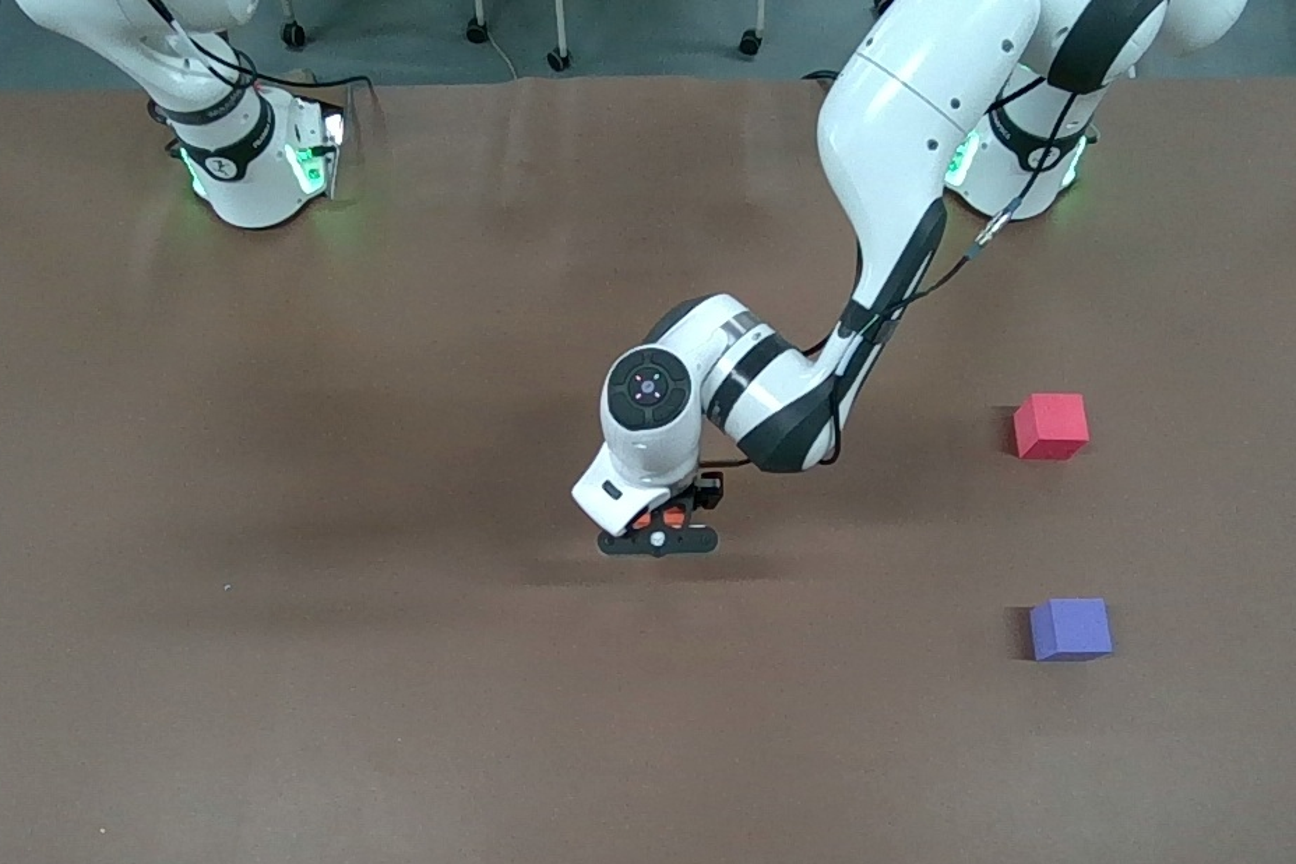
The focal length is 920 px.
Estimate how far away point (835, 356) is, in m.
0.748
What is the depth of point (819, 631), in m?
1.077
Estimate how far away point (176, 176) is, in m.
1.315
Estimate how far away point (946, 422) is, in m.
1.174
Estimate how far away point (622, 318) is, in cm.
122.9
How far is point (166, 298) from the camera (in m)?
1.256
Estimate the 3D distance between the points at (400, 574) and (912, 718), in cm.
62.3
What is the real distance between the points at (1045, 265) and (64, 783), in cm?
137.5
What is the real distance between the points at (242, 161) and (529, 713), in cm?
79.5
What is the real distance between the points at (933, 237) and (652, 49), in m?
2.029
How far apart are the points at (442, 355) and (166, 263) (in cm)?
41.8
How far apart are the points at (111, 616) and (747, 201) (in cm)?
98.2
